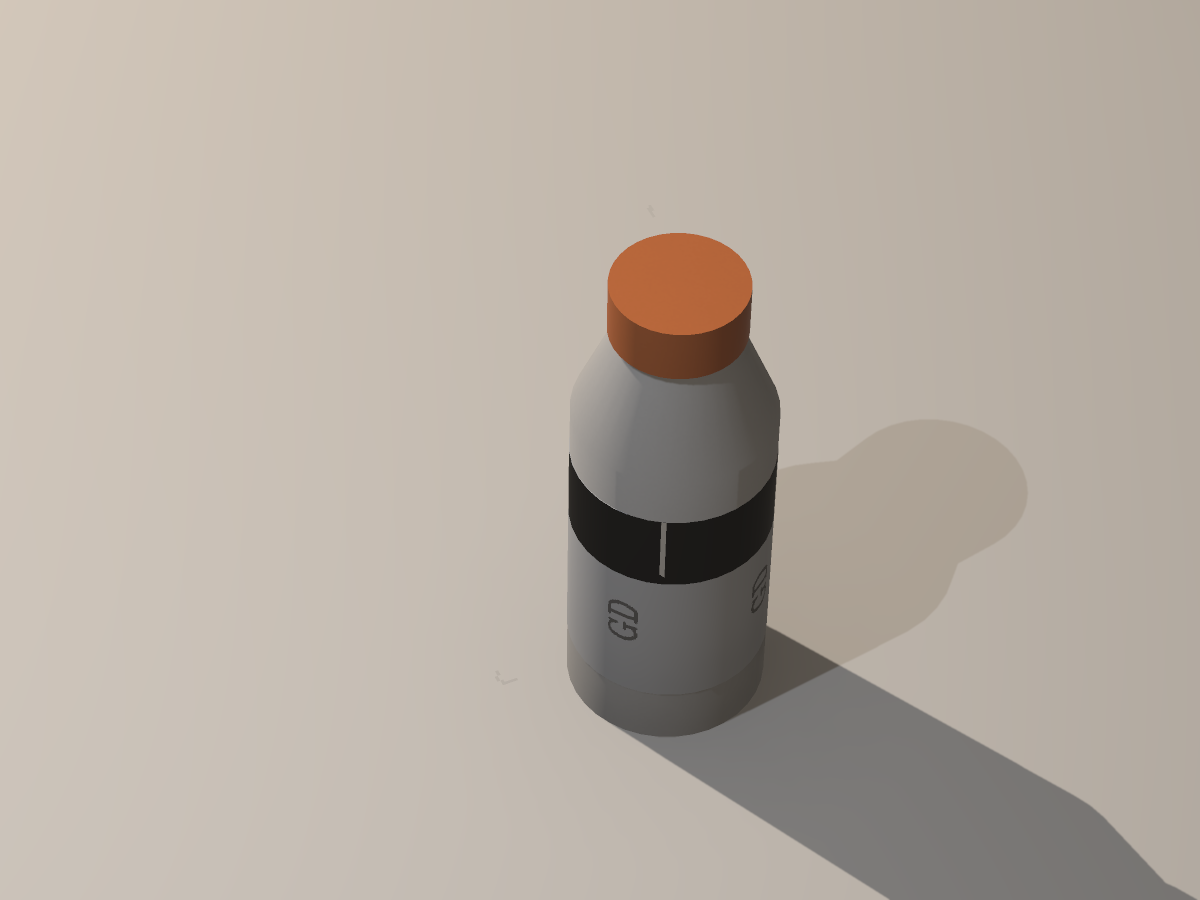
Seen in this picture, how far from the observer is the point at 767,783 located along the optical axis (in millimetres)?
893

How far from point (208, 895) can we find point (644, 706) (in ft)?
0.347

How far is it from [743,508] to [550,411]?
0.412ft

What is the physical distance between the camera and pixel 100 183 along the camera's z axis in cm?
102.2

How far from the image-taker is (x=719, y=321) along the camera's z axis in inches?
32.32

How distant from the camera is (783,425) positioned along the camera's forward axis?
96.8 cm

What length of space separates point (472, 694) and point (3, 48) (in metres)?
0.253

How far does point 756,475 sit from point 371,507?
131 mm

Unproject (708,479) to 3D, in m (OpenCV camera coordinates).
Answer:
(0.023, 0.006, 0.841)

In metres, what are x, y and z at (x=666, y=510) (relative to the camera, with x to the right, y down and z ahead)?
(0.014, 0.013, 0.846)

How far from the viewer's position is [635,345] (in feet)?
2.706

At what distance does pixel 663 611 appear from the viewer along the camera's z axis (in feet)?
2.855

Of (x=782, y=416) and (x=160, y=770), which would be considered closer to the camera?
(x=160, y=770)

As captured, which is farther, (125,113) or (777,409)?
(125,113)

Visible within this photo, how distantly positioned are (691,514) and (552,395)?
133 mm

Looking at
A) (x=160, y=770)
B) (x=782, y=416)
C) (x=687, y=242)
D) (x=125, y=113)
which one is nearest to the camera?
(x=687, y=242)

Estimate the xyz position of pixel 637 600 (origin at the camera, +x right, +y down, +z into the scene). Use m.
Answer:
(0.008, 0.033, 0.869)

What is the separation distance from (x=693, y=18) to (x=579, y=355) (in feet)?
0.424

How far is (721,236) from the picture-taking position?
101.2 cm

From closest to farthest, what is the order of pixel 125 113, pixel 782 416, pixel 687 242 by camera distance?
pixel 687 242
pixel 782 416
pixel 125 113

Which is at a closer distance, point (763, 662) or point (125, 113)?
point (763, 662)

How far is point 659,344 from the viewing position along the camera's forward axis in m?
0.821

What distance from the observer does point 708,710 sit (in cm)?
89.8
